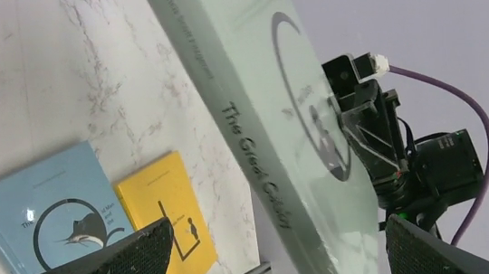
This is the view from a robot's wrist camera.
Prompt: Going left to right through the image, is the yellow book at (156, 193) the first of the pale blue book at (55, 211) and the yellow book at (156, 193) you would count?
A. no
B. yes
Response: A

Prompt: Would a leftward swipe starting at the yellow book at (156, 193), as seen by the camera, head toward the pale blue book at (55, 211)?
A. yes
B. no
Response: A

